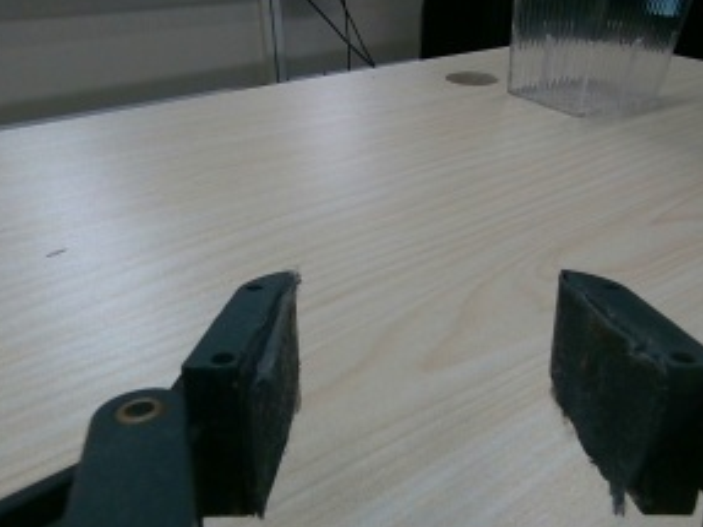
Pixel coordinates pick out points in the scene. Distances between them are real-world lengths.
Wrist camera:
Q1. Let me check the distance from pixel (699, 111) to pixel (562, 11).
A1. 14.4 centimeters

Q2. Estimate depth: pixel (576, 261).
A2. 23.5 centimeters

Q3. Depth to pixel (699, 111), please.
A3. 40.7 centimeters

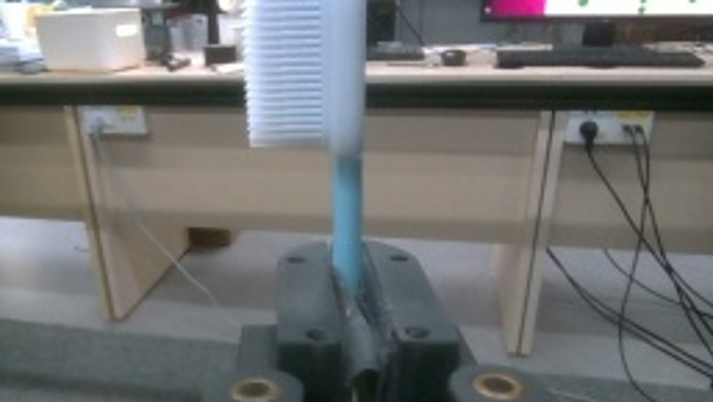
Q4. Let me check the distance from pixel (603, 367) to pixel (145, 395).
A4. 123.6 centimeters

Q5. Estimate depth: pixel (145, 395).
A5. 148.0 centimeters

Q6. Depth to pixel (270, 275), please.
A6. 212.1 centimeters

